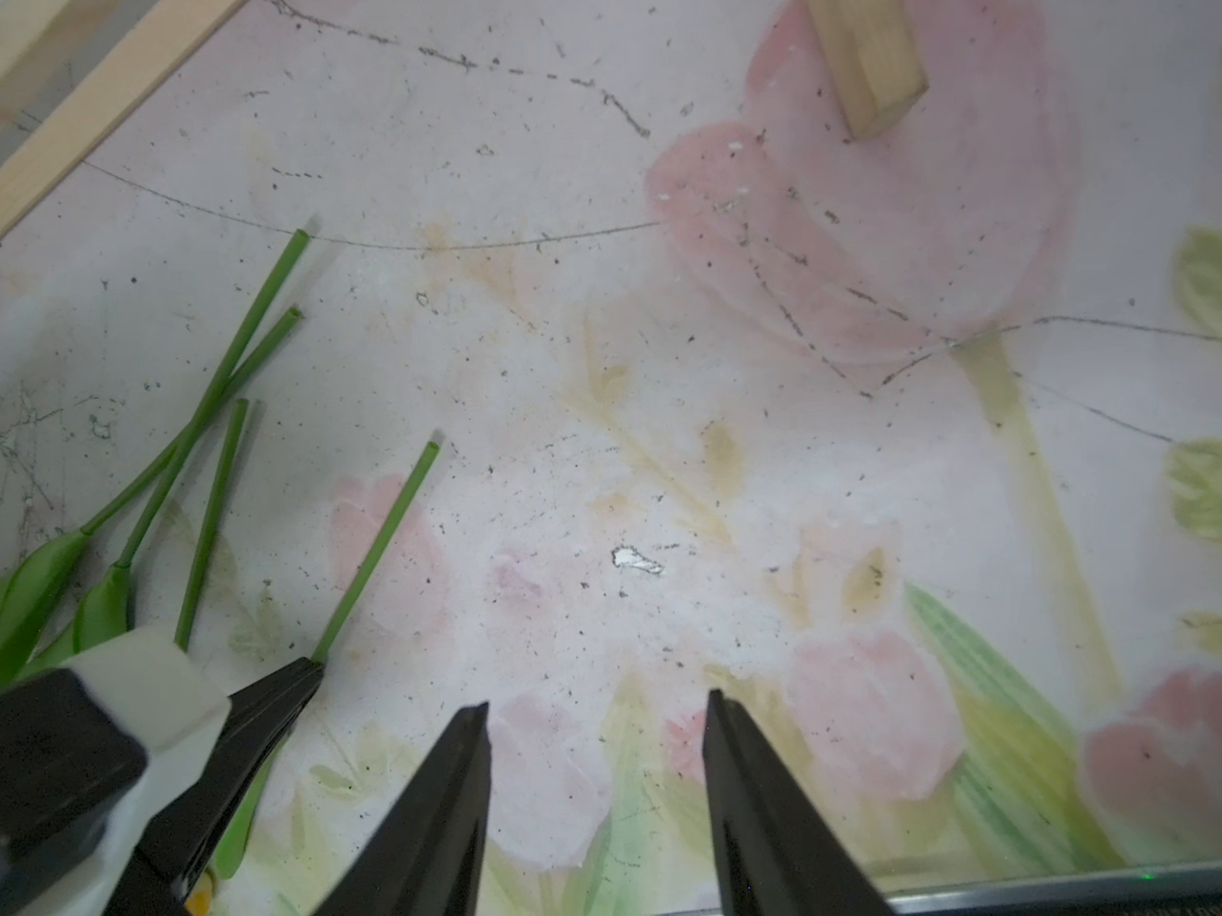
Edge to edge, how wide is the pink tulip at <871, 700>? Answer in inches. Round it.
2 inches
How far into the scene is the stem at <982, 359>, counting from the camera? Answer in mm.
150 millimeters
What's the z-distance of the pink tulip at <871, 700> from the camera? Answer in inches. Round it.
7 inches
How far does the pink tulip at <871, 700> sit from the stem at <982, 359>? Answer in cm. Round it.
11 centimeters
